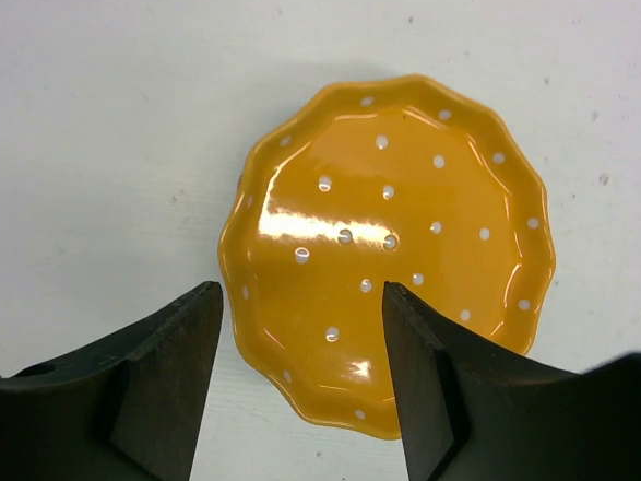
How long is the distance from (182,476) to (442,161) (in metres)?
0.207

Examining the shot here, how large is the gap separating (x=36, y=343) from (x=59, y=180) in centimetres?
10.6

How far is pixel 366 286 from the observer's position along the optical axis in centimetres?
24.3

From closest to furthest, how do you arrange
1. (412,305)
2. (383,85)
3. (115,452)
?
(115,452) < (412,305) < (383,85)

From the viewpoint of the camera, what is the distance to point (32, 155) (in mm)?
270

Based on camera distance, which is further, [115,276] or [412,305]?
[115,276]

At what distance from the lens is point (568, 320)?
300 millimetres

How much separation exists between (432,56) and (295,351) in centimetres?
21.6

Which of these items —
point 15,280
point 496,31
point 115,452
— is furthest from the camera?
point 496,31

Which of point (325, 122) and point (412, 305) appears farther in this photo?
point (325, 122)

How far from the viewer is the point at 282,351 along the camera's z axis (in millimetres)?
231

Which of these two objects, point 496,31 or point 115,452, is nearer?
point 115,452

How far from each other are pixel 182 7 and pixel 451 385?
0.968 ft

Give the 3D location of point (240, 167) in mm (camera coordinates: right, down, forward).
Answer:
(-52, -48, 281)

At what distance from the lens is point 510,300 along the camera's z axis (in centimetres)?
26.0

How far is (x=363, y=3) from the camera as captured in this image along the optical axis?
0.289 m

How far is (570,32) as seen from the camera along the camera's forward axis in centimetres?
30.1

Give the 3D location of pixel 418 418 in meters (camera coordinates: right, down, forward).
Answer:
(0.022, 0.040, 0.095)

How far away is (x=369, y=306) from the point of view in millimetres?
243

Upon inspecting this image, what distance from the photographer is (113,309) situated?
27.3 cm

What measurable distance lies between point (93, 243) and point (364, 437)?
8.68 inches

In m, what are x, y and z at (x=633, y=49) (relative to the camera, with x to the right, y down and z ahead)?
(0.224, -0.136, 0.305)

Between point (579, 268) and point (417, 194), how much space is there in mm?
146
